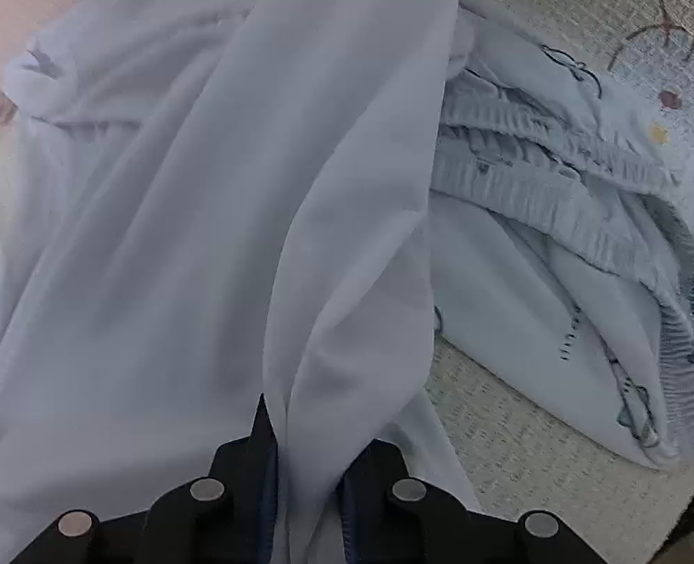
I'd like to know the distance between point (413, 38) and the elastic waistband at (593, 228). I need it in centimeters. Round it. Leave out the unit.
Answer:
8
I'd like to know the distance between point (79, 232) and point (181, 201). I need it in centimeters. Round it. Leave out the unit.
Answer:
4
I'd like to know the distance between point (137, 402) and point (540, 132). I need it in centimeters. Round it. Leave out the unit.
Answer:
16
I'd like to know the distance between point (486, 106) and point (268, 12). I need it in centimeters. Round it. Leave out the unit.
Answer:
8
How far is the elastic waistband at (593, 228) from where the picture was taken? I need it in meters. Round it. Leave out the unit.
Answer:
0.12
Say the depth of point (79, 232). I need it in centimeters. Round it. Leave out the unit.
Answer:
13
